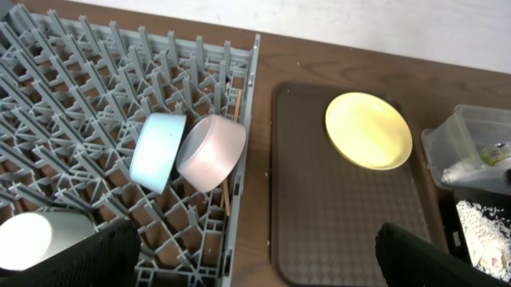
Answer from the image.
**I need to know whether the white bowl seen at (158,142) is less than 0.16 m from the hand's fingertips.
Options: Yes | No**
No

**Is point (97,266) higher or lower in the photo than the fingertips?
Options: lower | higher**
lower

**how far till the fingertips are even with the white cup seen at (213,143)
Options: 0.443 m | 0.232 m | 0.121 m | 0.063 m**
0.232 m

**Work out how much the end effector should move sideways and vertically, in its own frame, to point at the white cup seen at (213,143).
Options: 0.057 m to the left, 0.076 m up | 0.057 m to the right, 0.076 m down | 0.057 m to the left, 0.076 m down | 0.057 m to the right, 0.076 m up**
0.057 m to the left, 0.076 m down

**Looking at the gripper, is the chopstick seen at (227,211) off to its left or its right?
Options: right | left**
left

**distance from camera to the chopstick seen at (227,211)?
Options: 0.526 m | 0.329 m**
0.329 m

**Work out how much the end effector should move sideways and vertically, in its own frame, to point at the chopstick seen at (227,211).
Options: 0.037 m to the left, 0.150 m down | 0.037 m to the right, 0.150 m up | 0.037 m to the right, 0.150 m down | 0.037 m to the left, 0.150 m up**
0.037 m to the left, 0.150 m down

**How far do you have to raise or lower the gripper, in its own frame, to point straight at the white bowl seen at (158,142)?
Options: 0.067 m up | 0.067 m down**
0.067 m down

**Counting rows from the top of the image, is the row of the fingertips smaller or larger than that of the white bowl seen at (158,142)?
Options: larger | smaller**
larger

